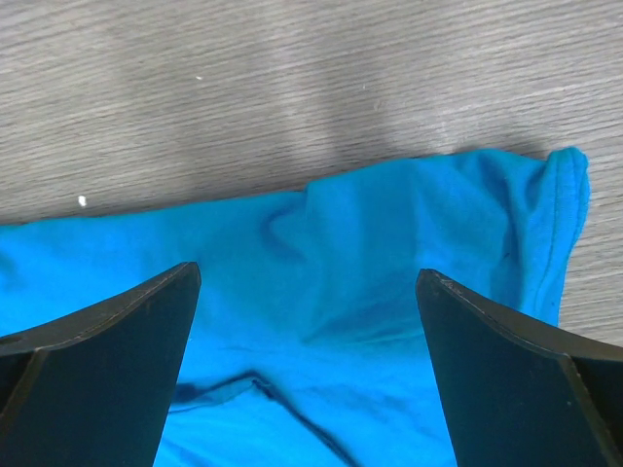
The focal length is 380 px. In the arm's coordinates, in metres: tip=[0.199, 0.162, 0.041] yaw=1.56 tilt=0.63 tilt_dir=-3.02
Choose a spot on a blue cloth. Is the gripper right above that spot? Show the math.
Blue cloth: at (308, 306)
Spot straight below the gripper: (310, 265)
Error right in the image ≈ -0.001 m
Error up in the image ≈ -0.018 m
Image right, in the arm's axes = (cos(yaw), sin(yaw)) = (cos(1.56), sin(1.56)) = (0.011, 1.000)
Image up, in the arm's axes = (-sin(yaw), cos(yaw)) = (-1.000, 0.011)
Move = error right · image right + error up · image up = -0.001 · (0.011, 1.000) + (-0.018) · (-1.000, 0.011) = (0.018, -0.001) m
Goal = tip + move = (0.199, 0.162) + (0.018, -0.001) = (0.217, 0.161) m
Length of the move = √(0.018² + (-0.001)²) = 0.018 m
Lined up (within 0.02 m)? 0.018 < 0.02, so yes
